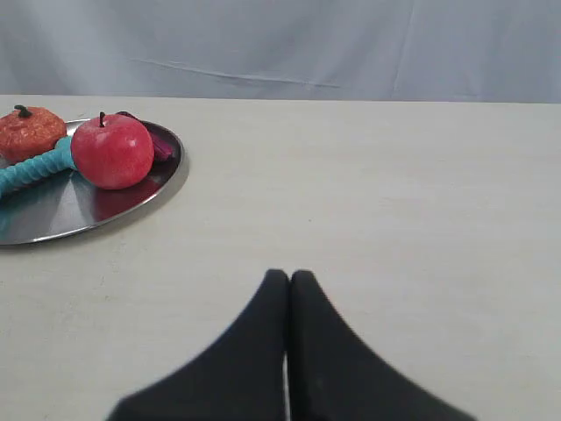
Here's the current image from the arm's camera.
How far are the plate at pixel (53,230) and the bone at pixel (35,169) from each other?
It comes to 105 mm.
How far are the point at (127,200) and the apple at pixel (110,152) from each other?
It comes to 51 mm.
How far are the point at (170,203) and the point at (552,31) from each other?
It comes to 856 mm.
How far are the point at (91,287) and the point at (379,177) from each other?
It comes to 307 mm.
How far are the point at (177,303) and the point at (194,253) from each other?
It comes to 58 mm.
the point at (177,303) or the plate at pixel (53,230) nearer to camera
Closer: the point at (177,303)
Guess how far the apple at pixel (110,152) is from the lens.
436 mm from the camera.
